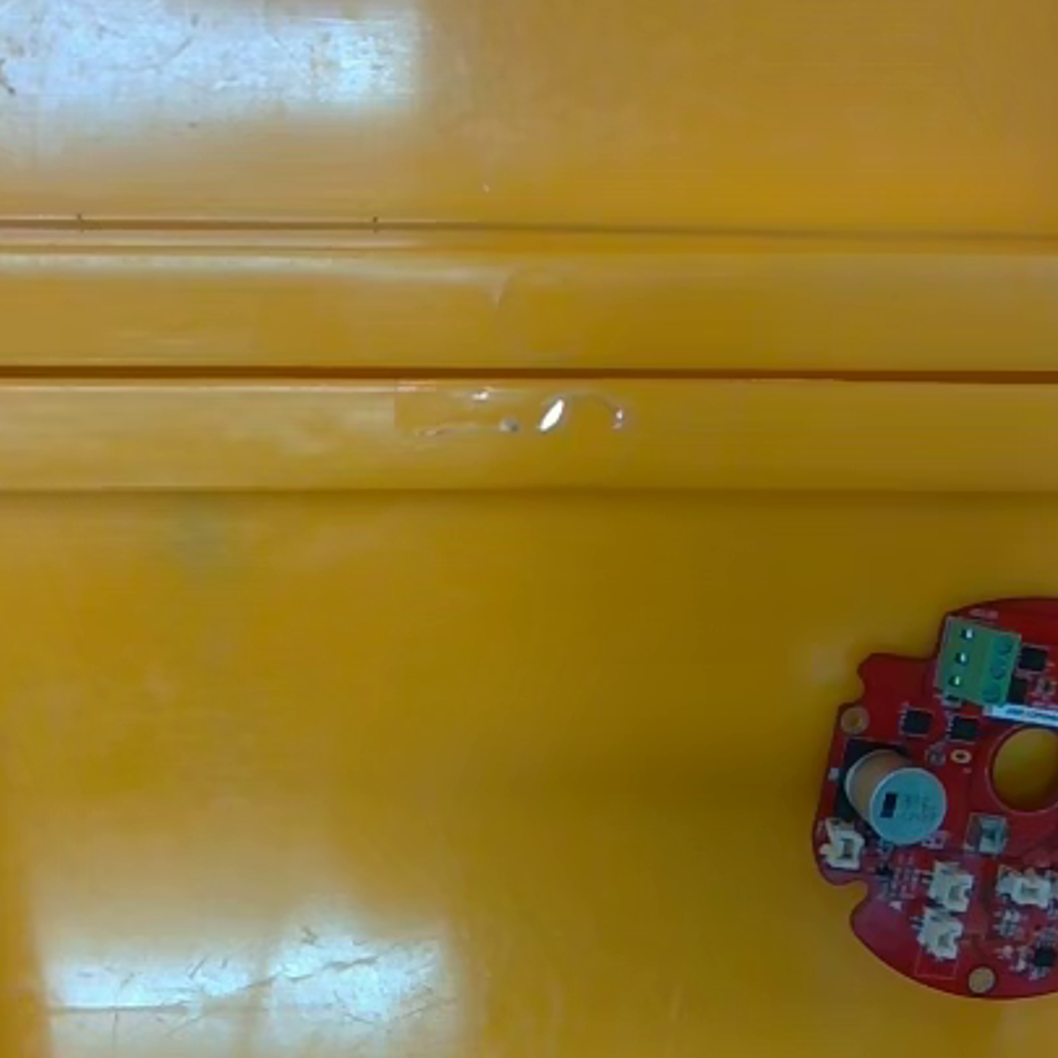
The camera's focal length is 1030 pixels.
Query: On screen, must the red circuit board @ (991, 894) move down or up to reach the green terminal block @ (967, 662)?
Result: up
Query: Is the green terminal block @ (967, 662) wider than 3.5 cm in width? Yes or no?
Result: no
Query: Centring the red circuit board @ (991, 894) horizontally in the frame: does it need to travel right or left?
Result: left
